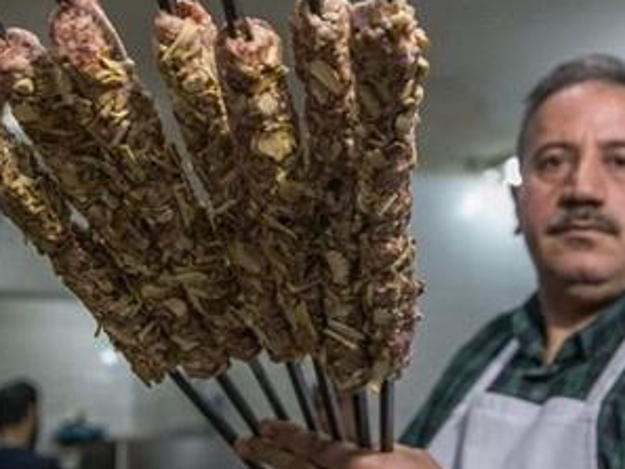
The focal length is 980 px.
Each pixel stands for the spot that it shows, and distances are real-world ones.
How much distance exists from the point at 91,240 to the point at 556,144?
2.37 ft

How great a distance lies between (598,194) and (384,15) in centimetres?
75

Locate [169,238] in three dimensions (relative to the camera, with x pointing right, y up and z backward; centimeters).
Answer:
(-13, 0, -87)

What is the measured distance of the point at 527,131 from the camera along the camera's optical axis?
1.43m

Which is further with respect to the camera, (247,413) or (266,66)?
(247,413)

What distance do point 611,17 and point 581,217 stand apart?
8.49 feet

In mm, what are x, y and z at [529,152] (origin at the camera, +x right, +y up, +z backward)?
(315, 119, -1409)

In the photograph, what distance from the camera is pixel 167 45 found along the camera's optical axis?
0.73 meters

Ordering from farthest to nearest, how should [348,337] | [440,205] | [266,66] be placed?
[440,205]
[348,337]
[266,66]

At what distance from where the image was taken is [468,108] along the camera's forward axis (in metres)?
4.49

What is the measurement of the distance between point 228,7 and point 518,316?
37.5 inches

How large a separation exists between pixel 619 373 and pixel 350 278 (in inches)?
21.2

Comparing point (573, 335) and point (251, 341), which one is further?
point (573, 335)

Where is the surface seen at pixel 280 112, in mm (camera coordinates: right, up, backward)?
(-24, 93, -739)

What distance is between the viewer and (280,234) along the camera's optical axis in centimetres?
82

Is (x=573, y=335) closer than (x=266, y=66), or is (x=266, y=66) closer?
(x=266, y=66)

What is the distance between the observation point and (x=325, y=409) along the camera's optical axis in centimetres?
98

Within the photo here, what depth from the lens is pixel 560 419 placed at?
122 centimetres

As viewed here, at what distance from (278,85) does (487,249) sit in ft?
14.3

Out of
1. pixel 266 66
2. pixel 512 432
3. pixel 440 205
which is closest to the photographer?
pixel 266 66

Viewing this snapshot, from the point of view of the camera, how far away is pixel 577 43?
3.88 metres

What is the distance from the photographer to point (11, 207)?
86cm

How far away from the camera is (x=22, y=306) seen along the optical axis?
6631 millimetres
